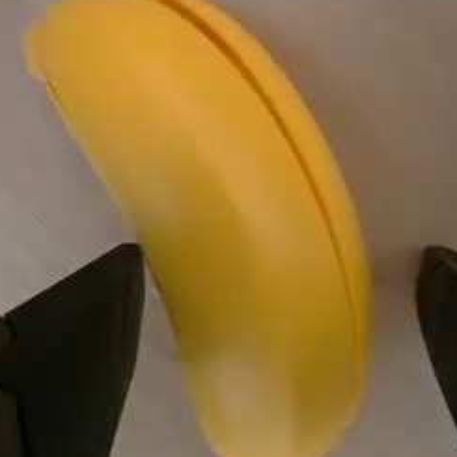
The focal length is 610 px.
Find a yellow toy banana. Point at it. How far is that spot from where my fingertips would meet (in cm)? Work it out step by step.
Where the fingertips would meet: at (287, 272), depth ≈ 11.0 cm
Yellow toy banana: at (226, 198), depth ≈ 8.2 cm
Ahead = object depth - fingertip depth = 8.2 - 11.0 = -2.8 cm
Right of the fingertips ≈ -1.1 cm
Down from the fingertips ≈ -1.5 cm
Straight-line distance = √(ahead² + right² + down²) = √((-2.8)² + (-1.1)² + (-1.5)²) = 3.4 cm
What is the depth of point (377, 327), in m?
0.109
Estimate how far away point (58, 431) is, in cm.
6.7
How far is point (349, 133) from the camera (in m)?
0.106
